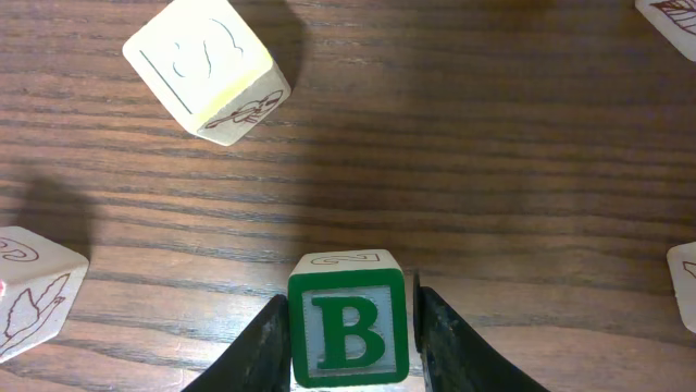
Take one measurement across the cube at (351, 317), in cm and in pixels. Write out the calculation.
True size ≈ 2.8 cm
Edge pixels: (291, 321), (405, 315)
Size in the image = √((405 - 291)² + (321 - 315)²) = 114 px
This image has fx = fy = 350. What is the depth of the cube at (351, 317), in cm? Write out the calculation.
Distance = focal length · true size / size in the image = 350 · 2.8 / 114 = 8.6 cm
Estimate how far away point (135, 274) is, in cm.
12.2
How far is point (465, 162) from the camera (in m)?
0.120
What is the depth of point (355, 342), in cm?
8.5
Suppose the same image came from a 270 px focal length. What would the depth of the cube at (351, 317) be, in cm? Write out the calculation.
Distance = focal length · true size / size in the image = 270 · 2.8 / 114 = 6.6 cm
